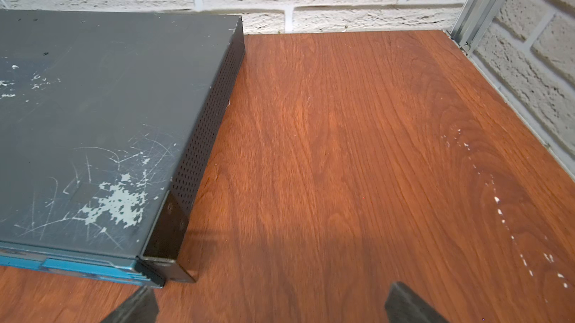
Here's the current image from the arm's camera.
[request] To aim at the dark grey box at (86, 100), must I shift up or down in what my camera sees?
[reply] Up
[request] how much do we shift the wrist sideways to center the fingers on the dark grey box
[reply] Left 0.169 m
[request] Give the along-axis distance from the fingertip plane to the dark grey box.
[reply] 0.151 m
